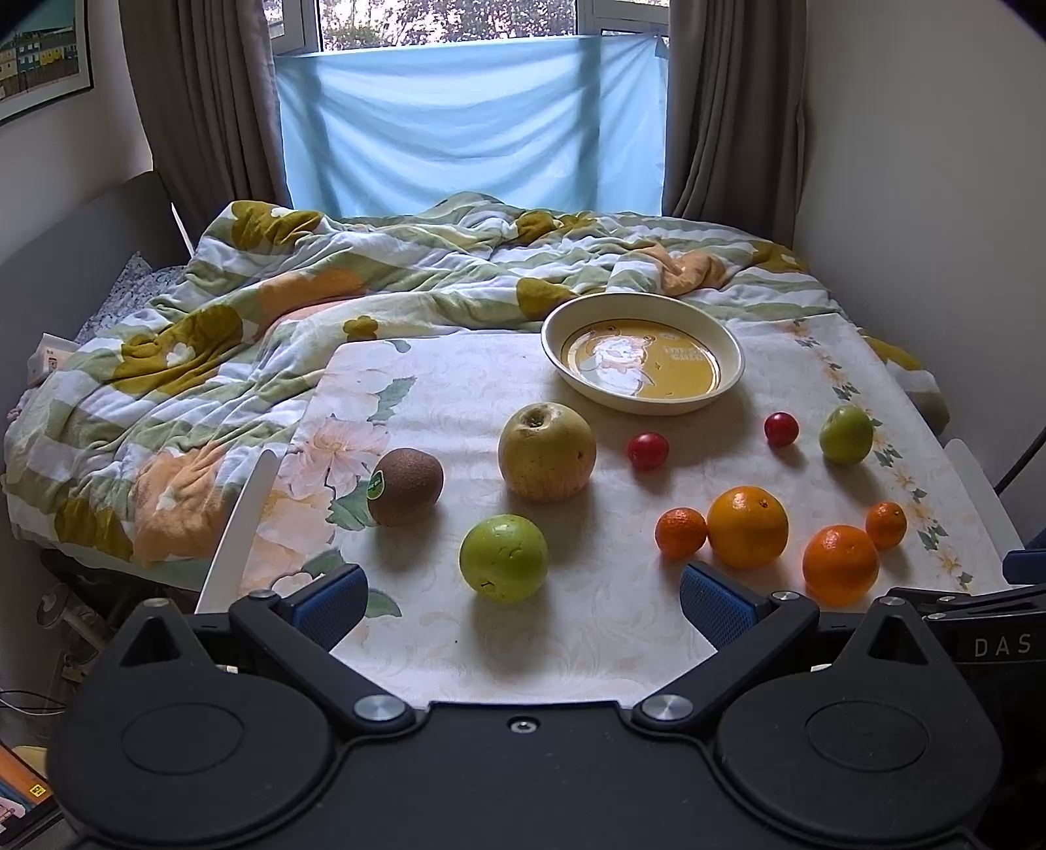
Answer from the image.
Jaw opening for the kiwi? Roughly is fine. Tell me briefly. 48 millimeters
How broad is the green apple at column 504, row 556? Roughly is fine. Tell me briefly. It's about 51 millimeters across.
Which one's further back, the yellow apple at column 546, row 452 or the rumpled flowered quilt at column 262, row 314? Tell me briefly. Probably the rumpled flowered quilt.
Is the green apple at column 504, row 556 nearer the camera than the kiwi, or is it the reverse? Tell me briefly. The green apple, I think.
Which of these two is further from the camera: the floral-clothed table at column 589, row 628, the empty cream plate? Tell me briefly. The empty cream plate is farther.
